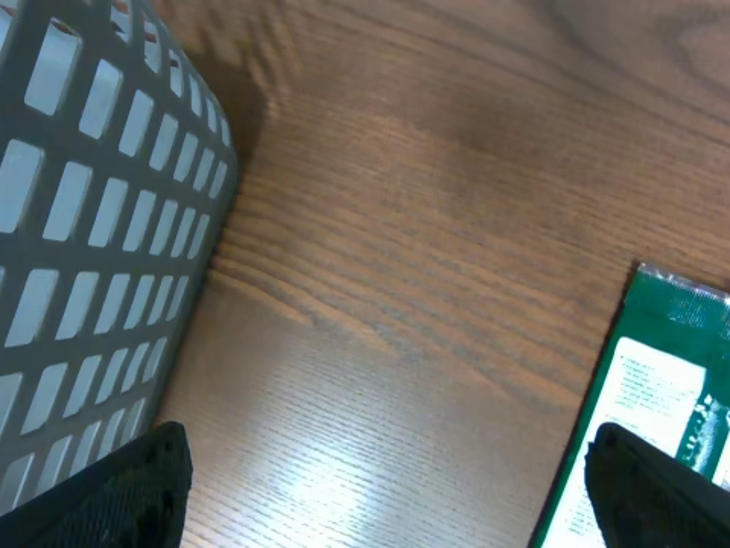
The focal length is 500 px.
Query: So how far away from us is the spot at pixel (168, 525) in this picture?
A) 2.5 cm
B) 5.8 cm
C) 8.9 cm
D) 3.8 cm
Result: C) 8.9 cm
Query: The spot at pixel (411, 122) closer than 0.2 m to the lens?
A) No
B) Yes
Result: A) No
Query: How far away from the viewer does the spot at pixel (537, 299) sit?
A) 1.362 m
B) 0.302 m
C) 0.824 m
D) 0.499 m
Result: B) 0.302 m
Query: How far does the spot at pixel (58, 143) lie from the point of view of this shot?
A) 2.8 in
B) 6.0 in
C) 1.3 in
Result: B) 6.0 in
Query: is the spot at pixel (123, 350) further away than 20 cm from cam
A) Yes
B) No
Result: A) Yes
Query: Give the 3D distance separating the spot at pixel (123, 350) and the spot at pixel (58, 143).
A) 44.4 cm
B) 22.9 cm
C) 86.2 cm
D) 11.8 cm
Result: D) 11.8 cm
